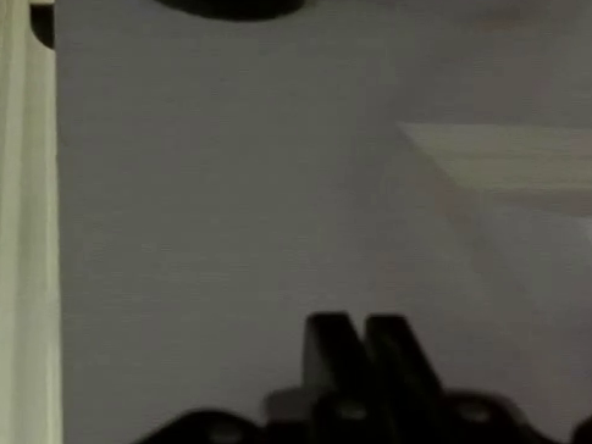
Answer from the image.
Prompt: Tell me if the spot at pixel 452,404 is nearer to the camera than 2.3 in. Return a boolean.
Response: false

Prompt: Answer this for the image: the spot at pixel 144,439 closer to the camera than the spot at pixel 375,339? Return a boolean.
Response: true

Prompt: Work out how far the spot at pixel 438,329 is from the camera's viewpoint. (in inches)
Response: approximately 7.4 in

Prompt: I'm wondering how far the spot at pixel 375,339 is from the spot at pixel 452,404. (in inches)
Response: approximately 1.4 in

Prompt: Measure the straight-line distance from the spot at pixel 438,329 to the spot at pixel 144,439. (in inches)
Response: approximately 3.4 in

